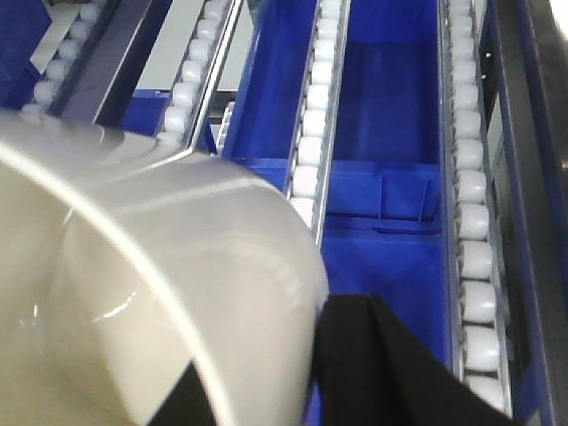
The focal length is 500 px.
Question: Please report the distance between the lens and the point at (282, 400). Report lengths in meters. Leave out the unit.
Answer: 0.086

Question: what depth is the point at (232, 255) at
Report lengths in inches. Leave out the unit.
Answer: 3.4

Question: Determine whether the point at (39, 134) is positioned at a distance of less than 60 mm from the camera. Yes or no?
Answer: no

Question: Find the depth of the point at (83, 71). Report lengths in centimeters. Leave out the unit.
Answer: 55.5

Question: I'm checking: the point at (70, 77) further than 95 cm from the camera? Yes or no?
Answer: no

